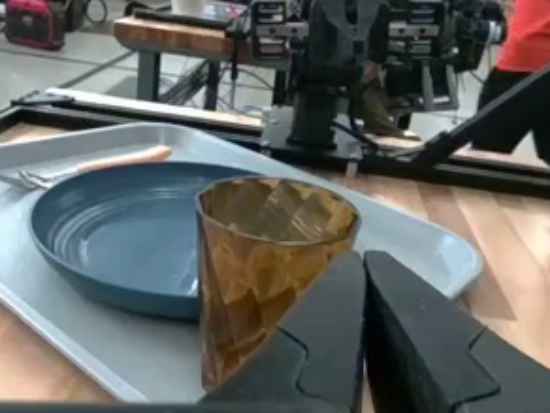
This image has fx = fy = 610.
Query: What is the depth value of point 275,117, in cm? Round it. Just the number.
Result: 81
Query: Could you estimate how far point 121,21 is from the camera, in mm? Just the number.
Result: 1772
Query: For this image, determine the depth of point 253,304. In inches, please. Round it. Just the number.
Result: 12
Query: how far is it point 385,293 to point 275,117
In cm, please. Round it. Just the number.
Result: 74
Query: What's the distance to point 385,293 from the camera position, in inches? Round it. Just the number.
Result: 3
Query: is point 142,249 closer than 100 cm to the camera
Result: Yes.
